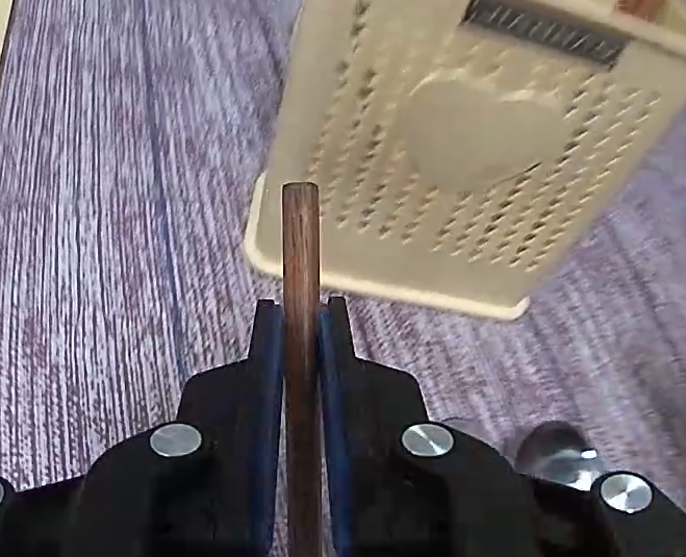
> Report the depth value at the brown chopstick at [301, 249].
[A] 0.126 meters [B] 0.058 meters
A
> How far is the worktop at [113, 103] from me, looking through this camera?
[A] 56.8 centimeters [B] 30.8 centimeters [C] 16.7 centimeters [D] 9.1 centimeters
B
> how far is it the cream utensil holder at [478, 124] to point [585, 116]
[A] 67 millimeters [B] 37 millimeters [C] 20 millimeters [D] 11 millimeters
B
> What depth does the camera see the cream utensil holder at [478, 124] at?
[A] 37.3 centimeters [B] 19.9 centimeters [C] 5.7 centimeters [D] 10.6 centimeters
B
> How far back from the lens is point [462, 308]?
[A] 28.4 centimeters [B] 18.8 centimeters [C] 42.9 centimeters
A
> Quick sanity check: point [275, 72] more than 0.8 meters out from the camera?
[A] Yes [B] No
B
